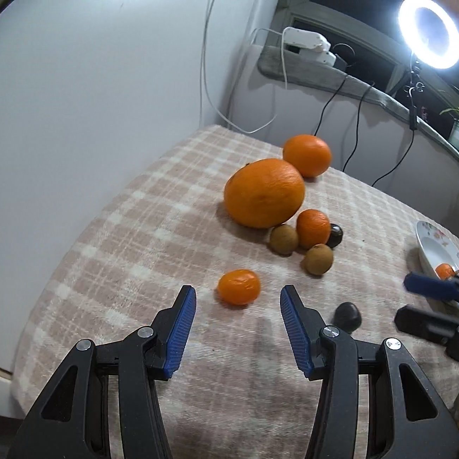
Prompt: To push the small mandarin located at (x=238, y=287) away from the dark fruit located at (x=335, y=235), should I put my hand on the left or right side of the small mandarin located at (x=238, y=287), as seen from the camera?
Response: right

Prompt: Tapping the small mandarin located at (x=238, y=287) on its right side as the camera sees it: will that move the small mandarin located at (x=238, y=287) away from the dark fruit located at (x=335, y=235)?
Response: yes

